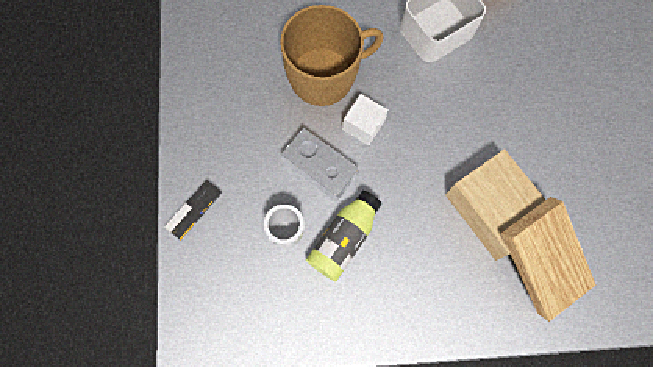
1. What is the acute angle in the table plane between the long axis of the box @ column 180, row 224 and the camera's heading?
34°
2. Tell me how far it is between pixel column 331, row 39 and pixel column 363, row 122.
12.7 centimeters
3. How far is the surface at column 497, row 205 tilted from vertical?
90°
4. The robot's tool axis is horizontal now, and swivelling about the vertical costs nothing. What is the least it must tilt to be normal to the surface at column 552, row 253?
55°
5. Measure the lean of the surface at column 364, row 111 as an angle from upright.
90°
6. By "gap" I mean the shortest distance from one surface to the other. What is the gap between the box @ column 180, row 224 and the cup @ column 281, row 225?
7.5 centimeters
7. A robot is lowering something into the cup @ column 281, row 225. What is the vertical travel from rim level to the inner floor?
5.8 centimeters
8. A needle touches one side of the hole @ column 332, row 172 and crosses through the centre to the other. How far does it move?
1.5 centimeters
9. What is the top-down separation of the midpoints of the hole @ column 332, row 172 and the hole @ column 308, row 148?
4.2 centimeters
